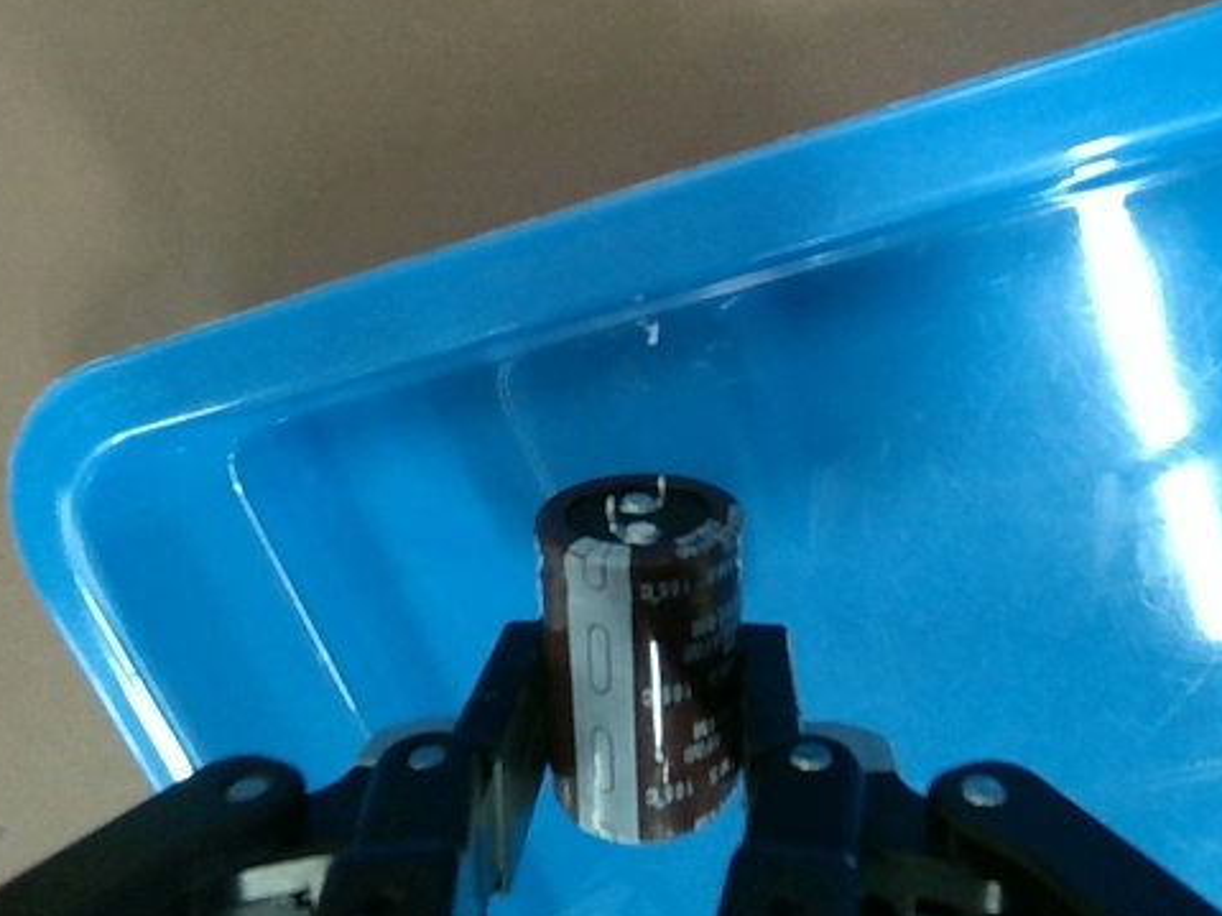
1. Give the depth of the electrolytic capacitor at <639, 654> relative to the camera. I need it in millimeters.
~130 mm
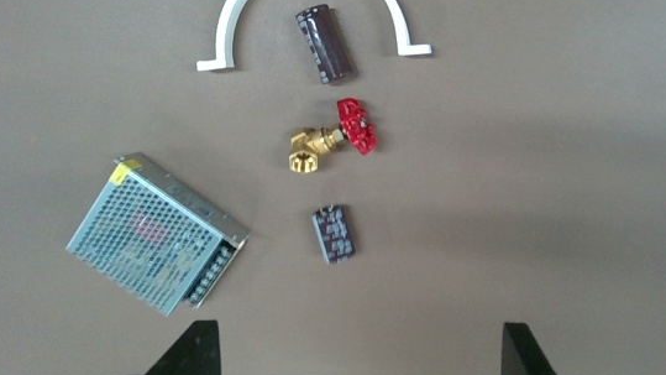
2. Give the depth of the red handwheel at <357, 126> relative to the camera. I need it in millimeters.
~394 mm
